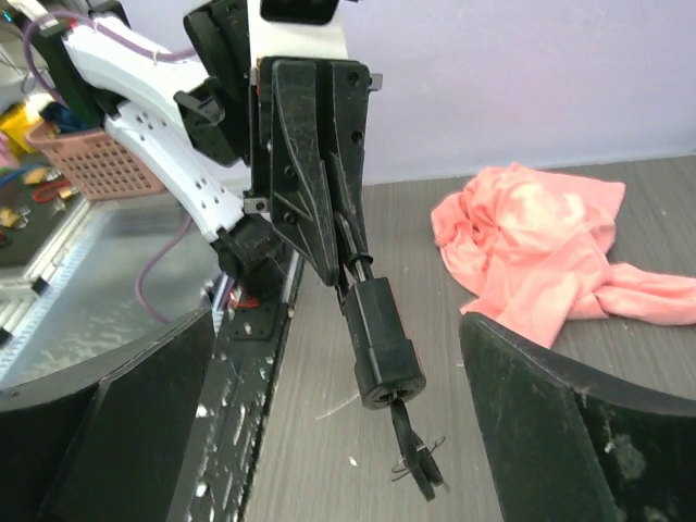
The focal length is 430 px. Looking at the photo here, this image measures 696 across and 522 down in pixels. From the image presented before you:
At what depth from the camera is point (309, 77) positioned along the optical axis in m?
0.231

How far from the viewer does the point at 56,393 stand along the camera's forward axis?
0.075 meters

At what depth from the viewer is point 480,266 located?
608mm

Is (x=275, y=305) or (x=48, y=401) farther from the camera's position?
(x=275, y=305)

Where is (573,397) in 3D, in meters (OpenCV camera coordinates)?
(0.042, 0.024, 0.076)

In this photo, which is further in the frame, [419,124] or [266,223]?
[419,124]

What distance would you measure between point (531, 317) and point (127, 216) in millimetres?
820

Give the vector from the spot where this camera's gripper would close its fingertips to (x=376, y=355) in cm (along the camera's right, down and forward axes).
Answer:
(1.6, 1.8, 2.5)

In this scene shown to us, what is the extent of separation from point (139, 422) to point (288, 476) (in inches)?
17.58

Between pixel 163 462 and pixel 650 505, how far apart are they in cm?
10.3

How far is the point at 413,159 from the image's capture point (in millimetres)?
838

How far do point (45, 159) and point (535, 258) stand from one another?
1358 millimetres

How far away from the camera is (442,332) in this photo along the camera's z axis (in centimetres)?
57.6

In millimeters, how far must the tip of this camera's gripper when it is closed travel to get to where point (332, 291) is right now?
513

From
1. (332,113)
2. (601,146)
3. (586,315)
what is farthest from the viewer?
(601,146)

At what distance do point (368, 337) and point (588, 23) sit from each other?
69.6 cm

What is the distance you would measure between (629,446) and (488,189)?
611mm

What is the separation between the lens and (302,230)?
0.847 feet

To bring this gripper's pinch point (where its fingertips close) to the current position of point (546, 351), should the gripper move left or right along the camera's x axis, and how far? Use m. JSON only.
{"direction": "right", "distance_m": 0.051}

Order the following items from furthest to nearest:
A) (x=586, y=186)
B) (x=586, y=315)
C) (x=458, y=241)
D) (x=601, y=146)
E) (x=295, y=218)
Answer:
(x=601, y=146), (x=586, y=186), (x=458, y=241), (x=586, y=315), (x=295, y=218)

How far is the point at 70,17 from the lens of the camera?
0.439m

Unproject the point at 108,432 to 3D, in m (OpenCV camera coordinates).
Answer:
(-0.046, 0.033, 0.083)

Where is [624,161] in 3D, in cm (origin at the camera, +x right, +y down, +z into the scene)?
(48.5, -17.9, 72.5)

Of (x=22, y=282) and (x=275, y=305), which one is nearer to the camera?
(x=275, y=305)

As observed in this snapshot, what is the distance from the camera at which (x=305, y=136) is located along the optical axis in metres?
0.232

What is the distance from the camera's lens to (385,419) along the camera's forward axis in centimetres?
51.2

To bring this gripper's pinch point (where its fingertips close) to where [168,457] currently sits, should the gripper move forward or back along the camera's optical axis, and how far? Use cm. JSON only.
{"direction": "back", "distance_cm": 3.9}
